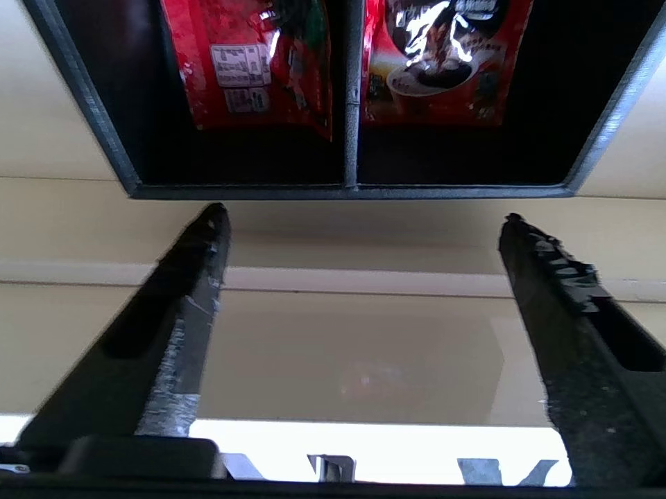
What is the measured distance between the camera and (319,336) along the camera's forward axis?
173 mm

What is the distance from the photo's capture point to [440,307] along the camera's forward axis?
0.599 feet

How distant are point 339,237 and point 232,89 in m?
0.075

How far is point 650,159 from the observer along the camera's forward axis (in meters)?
0.219

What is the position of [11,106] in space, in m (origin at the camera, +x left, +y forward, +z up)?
(0.142, 0.193, 0.063)

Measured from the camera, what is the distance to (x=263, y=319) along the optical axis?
0.174 m

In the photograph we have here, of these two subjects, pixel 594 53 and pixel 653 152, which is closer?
pixel 594 53

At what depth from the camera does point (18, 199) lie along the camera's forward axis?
7.95 inches

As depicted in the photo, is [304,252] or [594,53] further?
[304,252]

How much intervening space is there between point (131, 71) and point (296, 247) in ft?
0.291

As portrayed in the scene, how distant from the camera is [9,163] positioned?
21.2 cm

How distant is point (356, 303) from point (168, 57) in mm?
122

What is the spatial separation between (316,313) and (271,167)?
6.0cm

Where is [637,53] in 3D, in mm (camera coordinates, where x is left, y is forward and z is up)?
(-88, 129, 57)

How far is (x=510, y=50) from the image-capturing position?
173 millimetres

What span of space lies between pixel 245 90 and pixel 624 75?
132 mm

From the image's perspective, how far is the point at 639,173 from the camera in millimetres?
223

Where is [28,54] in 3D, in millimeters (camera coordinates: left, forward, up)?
(125, 180, 80)

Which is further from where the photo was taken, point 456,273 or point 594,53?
point 456,273

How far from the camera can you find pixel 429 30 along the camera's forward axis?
0.166 meters

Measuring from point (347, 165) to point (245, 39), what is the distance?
2.52 inches
